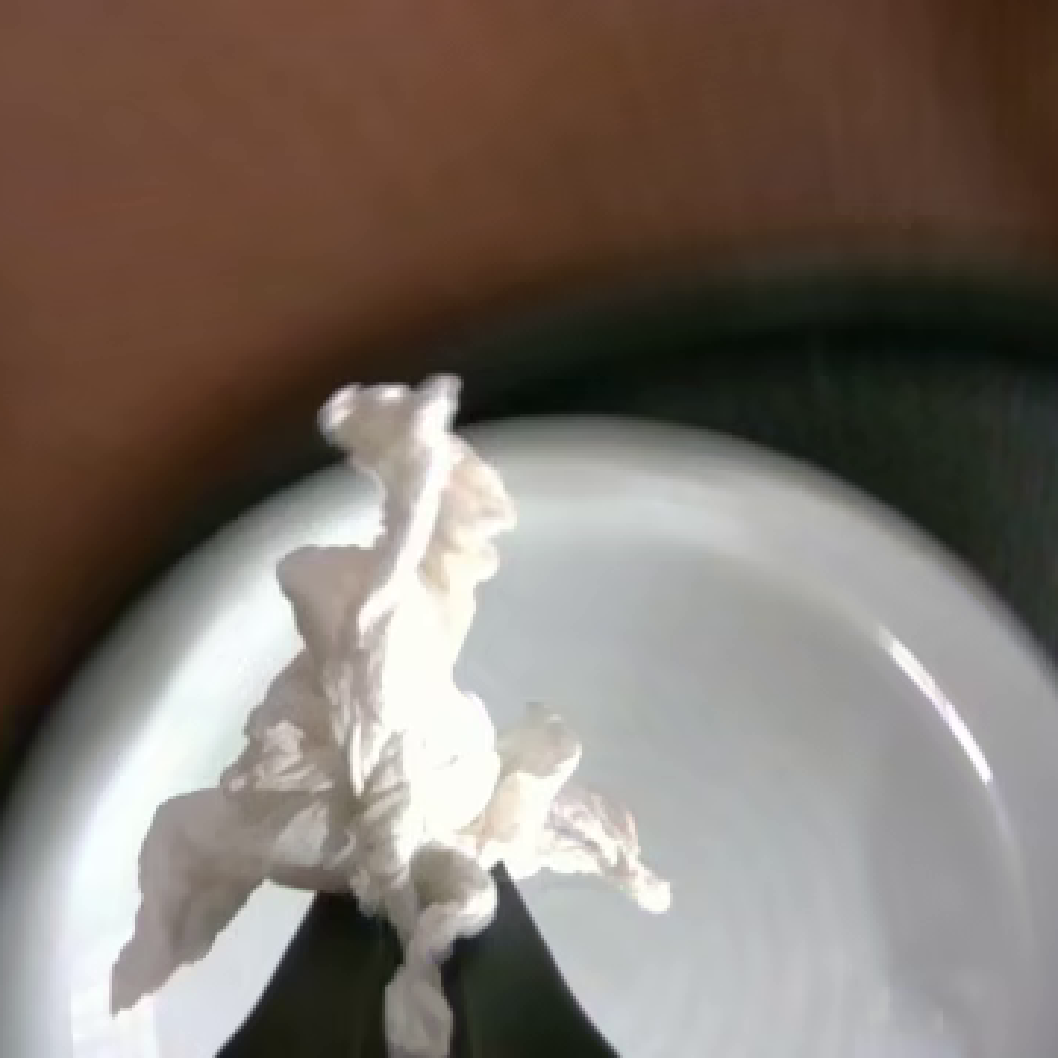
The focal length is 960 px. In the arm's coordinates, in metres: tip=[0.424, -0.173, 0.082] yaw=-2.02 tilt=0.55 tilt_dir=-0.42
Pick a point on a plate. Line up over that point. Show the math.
Plate: at (821, 709)
Going straight down, the gripper lands at: (429, 759)
Gap right in the image: about 0.071 m
Gap up in the image: about 0.010 m
Image right, in the arm's axes = (cos(yaw), sin(yaw)) = (cos(-2.02), sin(-2.02)) = (-0.434, -0.901)
Image up, in the arm's axes = (-sin(yaw), cos(yaw)) = (0.901, -0.434)
Move = gap right * image right + gap up * image up = 0.071 * (-0.434, -0.901) + 0.010 * (0.901, -0.434) = (-0.022, -0.068) m
New position = tip + move = (0.424, -0.173) + (-0.022, -0.068) = (0.402, -0.241) m
Length of the move = sqrt((-0.022)^2 + (-0.068)^2) = 0.071 m
Lined up already (within 0.02 m)? 0.071 >= 0.02, so no
